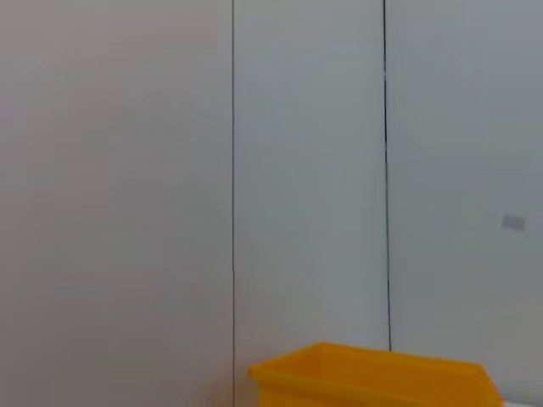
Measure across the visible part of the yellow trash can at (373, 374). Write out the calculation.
Actual size ≈ 23.2 cm
Edge pixels: (248, 374), (487, 374)
Size in the image = 487 - 248 = 239 px
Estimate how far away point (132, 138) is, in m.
0.472
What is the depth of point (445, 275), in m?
0.848
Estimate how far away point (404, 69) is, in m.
0.894
